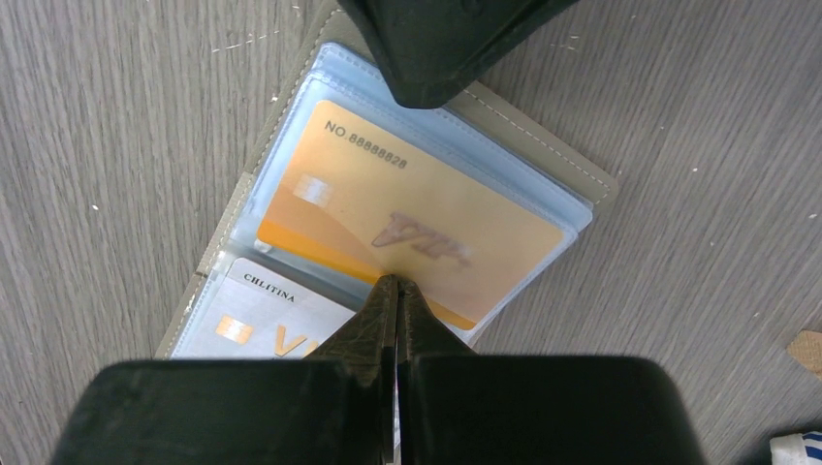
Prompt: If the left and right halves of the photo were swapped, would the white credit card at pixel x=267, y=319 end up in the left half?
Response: no

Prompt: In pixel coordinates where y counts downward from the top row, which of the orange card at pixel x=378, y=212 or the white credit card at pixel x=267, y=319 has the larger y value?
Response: the white credit card

